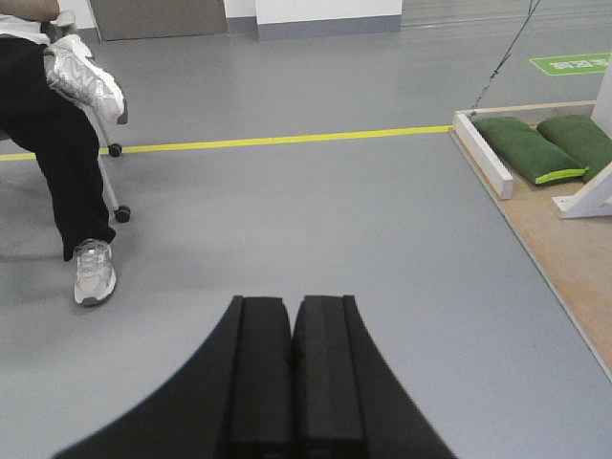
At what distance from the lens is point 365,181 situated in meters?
1.782

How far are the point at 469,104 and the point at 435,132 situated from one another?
35.3 centimetres

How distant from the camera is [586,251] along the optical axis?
137.7 centimetres

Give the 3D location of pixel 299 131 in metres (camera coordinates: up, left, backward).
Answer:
(0.363, -0.021, -2.150)

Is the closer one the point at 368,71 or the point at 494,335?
the point at 494,335

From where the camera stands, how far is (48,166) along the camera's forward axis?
1.250m

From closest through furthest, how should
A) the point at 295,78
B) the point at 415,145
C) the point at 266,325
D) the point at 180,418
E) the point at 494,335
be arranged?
the point at 180,418, the point at 266,325, the point at 494,335, the point at 415,145, the point at 295,78

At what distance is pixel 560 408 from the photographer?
1021 mm

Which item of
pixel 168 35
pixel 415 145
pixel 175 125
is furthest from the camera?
pixel 168 35

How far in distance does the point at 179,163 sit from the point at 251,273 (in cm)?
76.9

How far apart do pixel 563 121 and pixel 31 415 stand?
1.977 metres

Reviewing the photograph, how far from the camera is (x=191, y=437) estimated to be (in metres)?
0.084

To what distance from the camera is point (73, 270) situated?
4.886ft

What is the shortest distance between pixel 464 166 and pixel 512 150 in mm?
172

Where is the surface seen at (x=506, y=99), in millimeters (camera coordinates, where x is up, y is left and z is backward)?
(541, -1020, -2317)

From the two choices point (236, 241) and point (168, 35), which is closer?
point (236, 241)

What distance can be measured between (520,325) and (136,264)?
1.105 m

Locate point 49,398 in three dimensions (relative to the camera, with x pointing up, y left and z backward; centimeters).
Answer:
(-43.7, 57.6, -112.7)

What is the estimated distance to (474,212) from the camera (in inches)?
62.58

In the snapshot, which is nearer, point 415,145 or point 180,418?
point 180,418

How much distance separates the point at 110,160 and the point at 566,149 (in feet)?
5.926

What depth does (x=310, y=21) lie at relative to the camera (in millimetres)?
3210

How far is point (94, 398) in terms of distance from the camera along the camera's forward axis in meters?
1.119
